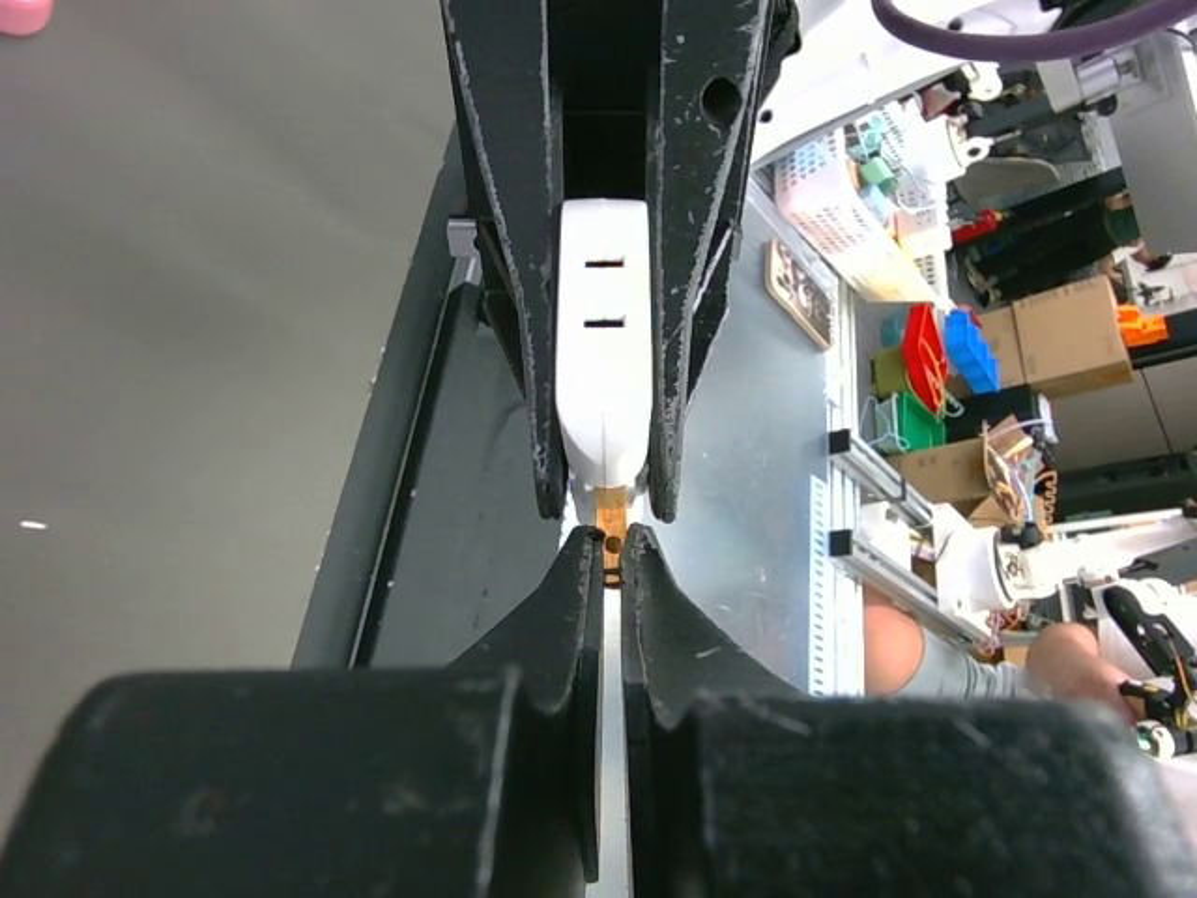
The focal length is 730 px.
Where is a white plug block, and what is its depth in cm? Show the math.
Pixel: (605, 285)
Edge pixels: (604, 201), (604, 487)
Size in the image = 487 - 201 = 286 px
Actual size: about 5.6 cm
Depth = focal length * actual size / size in the image = 730 * 5.6 / 286 = 14.3 cm
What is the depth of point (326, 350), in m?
0.395
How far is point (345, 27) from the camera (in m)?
0.448
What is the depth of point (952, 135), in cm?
124.4
